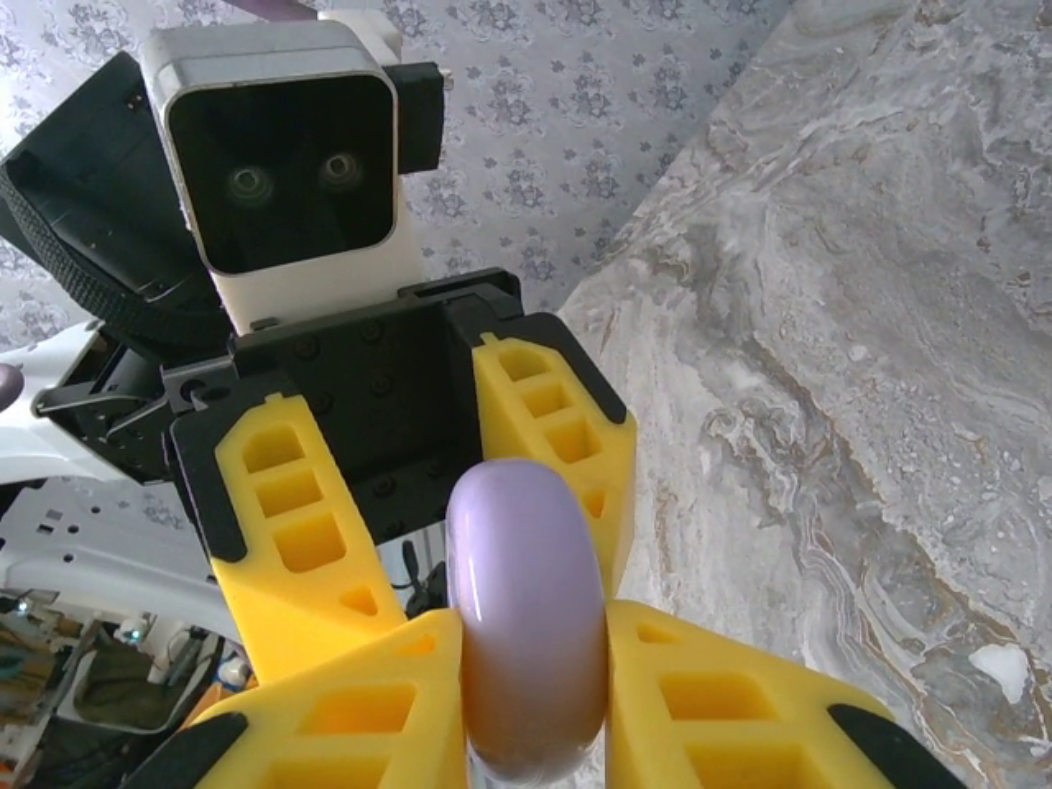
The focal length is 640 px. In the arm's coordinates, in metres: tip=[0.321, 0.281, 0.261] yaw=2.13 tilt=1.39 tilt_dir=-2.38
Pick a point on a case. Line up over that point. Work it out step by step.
Case: at (526, 625)
Where the gripper would land: (535, 638)
Offset right in the picture ≈ 0.009 m
Offset up in the picture ≈ -0.006 m (measured parallel to the ground, though from here the point appears above the landing spot)
Picture right, in the arm's axes = (cos(yaw), sin(yaw)) = (cos(2.13), sin(2.13)) = (-0.531, 0.848)
Picture up, in the arm's axes = (-sin(yaw), cos(yaw)) = (-0.848, -0.531)
Move = offset right × picture right + offset up × picture up = 0.009 × (-0.531, 0.848) + (-0.006) × (-0.848, -0.531) = (0.000, 0.011) m
Target = tip + move = (0.321, 0.281) + (0.000, 0.011) = (0.321, 0.292) m
Distance to move = √(0.000² + 0.011²) = 0.011 m
Lined up already (within 0.02 m)? 0.011 < 0.02, so yes
